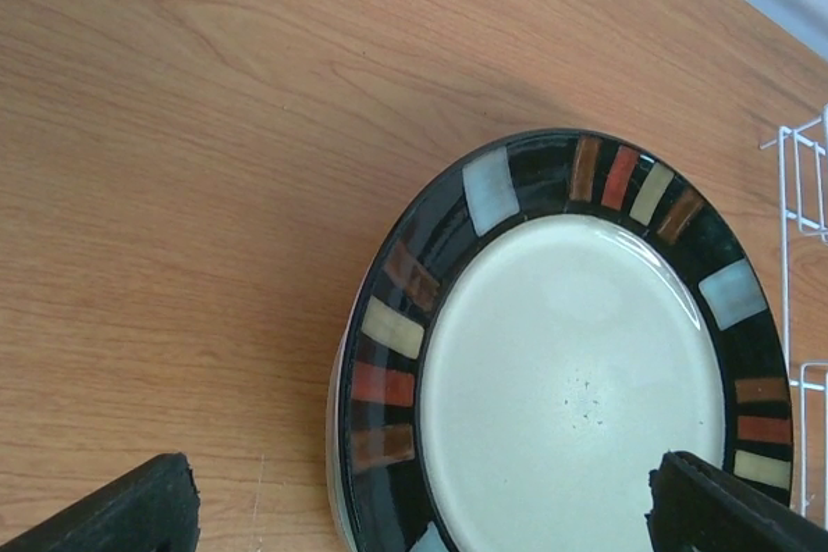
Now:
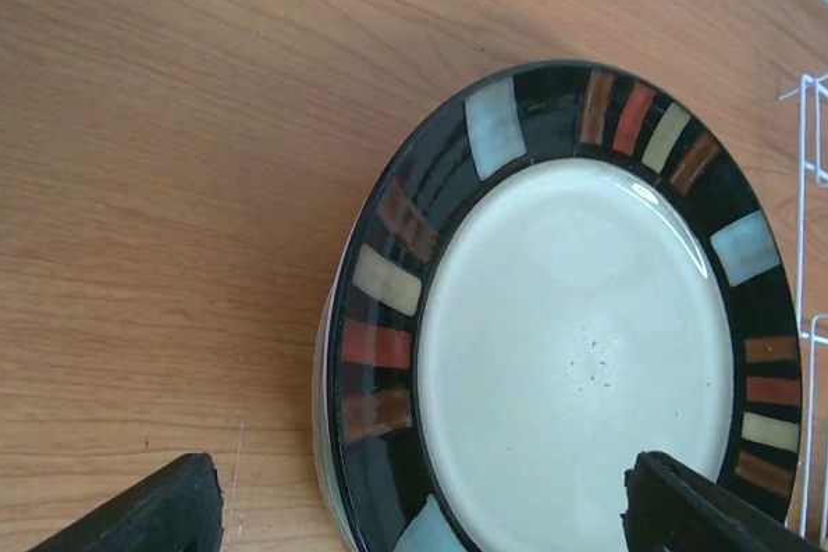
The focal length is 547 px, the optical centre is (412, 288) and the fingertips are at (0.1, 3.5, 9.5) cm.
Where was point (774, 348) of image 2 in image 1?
[764, 388]
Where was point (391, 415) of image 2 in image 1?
[395, 447]
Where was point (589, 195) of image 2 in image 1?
[580, 247]
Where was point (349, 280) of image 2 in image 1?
[359, 327]
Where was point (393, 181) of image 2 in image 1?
[397, 241]
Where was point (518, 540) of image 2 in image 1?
out of view
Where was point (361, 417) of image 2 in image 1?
[367, 449]
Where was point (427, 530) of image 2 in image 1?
out of view
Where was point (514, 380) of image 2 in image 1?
[510, 417]
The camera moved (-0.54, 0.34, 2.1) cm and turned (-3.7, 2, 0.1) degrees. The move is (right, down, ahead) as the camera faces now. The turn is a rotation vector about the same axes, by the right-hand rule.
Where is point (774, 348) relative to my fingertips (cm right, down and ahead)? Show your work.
Match in image 1: (764, 388)
Lens distortion: small
Corrected for the turn = (764, 388) rotated by (3.7, -2, -0.1) degrees = (735, 350)
Disparity in x = 735 − 774 = -39 px
Pixels from centre = 735 − 412 = 323 px
Depth = (focal length × move right − pixels from centre × move ahead) ÷ disparity = (547 × (-0.54) − 323 × 2.1) ÷ (-39) = (-295.38 − 678.3) ÷ (-39) = -973.68 ÷ (-39) = 25.0 cm
Right of the camera ≈ 16.8 cm
Down from the camera ≈ 2.8 cm
From the fingertips = (right, down, depth) − fingertips = (16.8, 2.8, 25.0) − (0.1, 3.5, 9.5) = (16.7, -0.7, 15.5) cm
Would closing now pinch that exact spot? no
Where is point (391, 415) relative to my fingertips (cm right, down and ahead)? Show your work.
Match in image 1: (395, 447)
Lens distortion: small, but the shift is too small to rely on once the turn is undone
Estimated depth ≈ 15.5 cm
Right of the camera = (x − centre x) × depth ÷ focal length = (391 − 412) × 15.5 ÷ 547 = -0.6 cm
Down from the camera = (y − centre y) × depth ÷ focal length = (415 − 288) × 15.5 ÷ 547 = 3.6 cm
From the fingertips = (right, down, depth) − fingertips = (-0.6, 3.6, 15.5) − (0.1, 3.5, 9.5) = (-0.7, 0.1, 6.0) cm
Would closing now pinch that exact spot? no
